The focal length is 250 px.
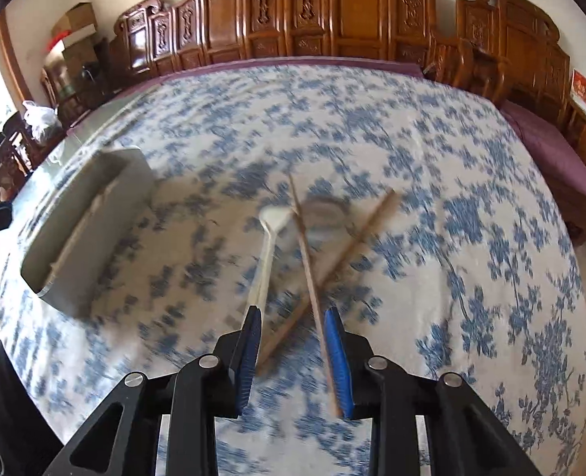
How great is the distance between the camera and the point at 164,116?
42.9 cm

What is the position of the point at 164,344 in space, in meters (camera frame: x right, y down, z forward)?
(-0.101, 0.082, 0.166)

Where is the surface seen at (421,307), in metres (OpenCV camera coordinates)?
(0.097, 0.051, 0.166)

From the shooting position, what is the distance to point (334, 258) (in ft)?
0.654

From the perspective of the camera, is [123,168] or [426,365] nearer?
[426,365]

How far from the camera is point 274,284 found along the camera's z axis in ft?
0.625

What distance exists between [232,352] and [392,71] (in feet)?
3.534

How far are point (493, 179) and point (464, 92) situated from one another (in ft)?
1.233

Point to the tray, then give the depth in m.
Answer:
(89, 222), 0.189 m

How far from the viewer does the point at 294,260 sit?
7.94 inches

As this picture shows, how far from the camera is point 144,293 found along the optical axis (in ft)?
0.639

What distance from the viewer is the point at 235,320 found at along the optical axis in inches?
6.90

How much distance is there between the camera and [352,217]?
0.222 m

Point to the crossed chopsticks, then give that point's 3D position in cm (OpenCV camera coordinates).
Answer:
[306, 258], at (1.0, 1.6, 19.8)

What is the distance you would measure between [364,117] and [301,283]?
0.904 ft

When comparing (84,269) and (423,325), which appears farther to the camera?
(84,269)

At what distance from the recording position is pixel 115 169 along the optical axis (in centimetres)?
29.0

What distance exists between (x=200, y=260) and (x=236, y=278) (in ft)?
0.131

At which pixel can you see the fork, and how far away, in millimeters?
(267, 251), 192 millimeters

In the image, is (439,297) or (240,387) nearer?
(240,387)
